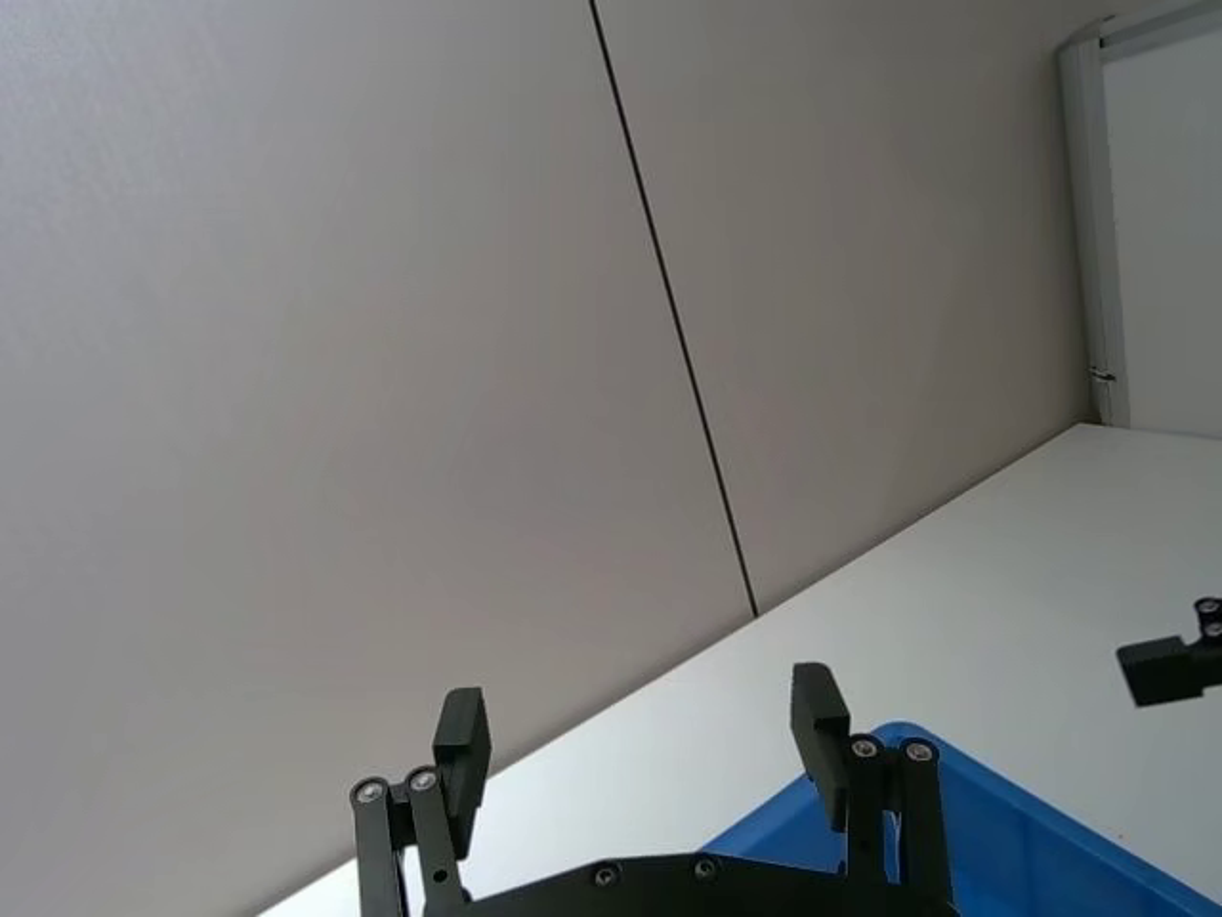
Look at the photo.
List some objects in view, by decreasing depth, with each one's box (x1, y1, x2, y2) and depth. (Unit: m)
- whiteboard: [1104, 29, 1222, 436]; 0.607 m
- blue plastic bin: [706, 722, 1222, 917]; 0.311 m

